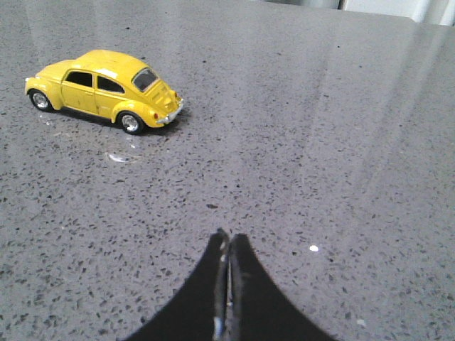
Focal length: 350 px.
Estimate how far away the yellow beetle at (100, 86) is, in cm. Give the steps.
Real size ≈ 10.3 cm
Opposite edges: (41, 70), (181, 108)
Size in the image = sqrt((181 - 41)^2 + (108 - 70)^2) = 145 px
Depth = focal length * real size / size in the image = 350 * 10.3 / 145 = 24.9 cm
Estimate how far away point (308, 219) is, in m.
0.19
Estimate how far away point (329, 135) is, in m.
0.26
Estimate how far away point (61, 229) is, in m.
0.17
